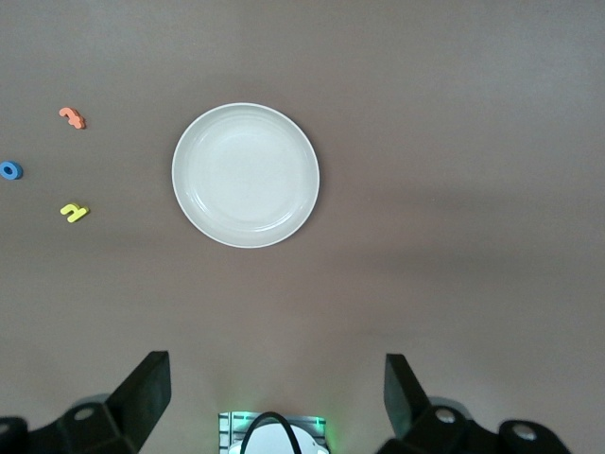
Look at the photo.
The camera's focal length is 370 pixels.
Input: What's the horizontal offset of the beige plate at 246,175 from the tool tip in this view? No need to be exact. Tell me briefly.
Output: Roughly 7 cm left.
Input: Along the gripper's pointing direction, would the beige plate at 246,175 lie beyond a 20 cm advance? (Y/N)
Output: Y
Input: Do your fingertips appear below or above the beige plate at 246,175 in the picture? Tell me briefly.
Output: The fingertips appear below the beige plate at 246,175 in the picture.
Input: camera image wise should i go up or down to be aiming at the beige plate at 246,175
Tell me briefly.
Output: Looks like up.
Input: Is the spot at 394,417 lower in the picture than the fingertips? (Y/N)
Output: Y.
